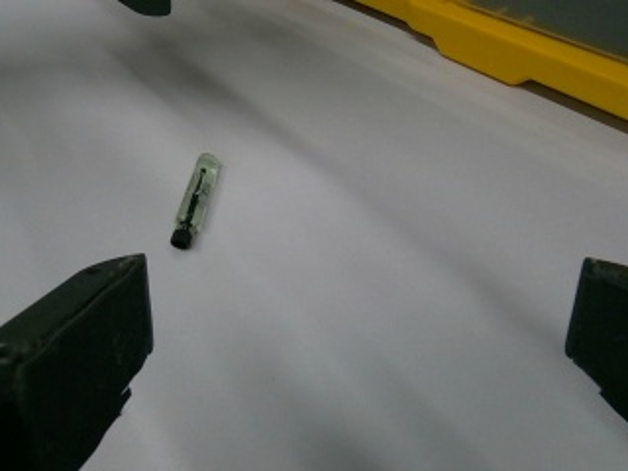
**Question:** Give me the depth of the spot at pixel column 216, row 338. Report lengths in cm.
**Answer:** 15.9 cm

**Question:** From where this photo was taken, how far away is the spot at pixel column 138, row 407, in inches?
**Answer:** 5.8 in

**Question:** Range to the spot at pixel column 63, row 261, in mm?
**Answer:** 189 mm

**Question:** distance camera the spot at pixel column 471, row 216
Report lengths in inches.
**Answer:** 7.1 in

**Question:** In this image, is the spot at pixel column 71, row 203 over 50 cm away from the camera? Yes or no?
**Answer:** no

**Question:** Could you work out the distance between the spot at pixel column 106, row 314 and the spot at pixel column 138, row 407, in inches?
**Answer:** 3.4 in

